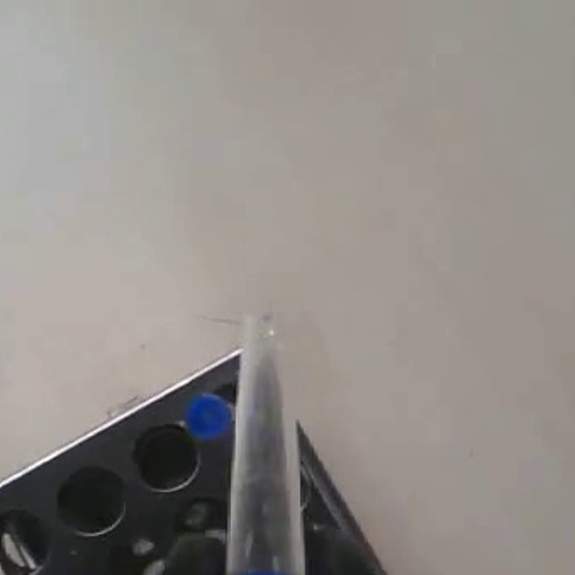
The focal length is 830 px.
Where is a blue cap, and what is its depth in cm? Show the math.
Location: (207, 411)
Endpoints: (208, 394), (208, 438)
Apparent size = 438 − 394 = 44 px
Physical size ≈ 1.2 cm
Distance from the camera = focal length × physical size ÷ apparent size = 830 × 1.2 ÷ 44 = 22.6 cm
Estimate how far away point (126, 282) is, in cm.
35.0
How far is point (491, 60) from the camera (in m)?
0.381
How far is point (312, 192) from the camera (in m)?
0.364
